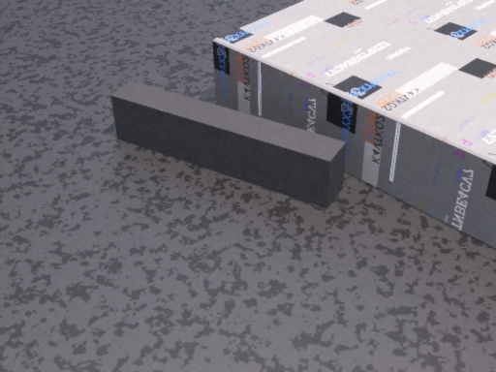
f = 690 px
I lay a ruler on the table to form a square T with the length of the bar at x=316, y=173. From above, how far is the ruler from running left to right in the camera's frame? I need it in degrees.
59 deg.
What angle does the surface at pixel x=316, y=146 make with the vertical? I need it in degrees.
90 deg.
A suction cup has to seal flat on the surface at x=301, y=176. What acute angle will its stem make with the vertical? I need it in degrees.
90 deg.
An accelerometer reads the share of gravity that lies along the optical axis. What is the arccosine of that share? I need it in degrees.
53 deg.
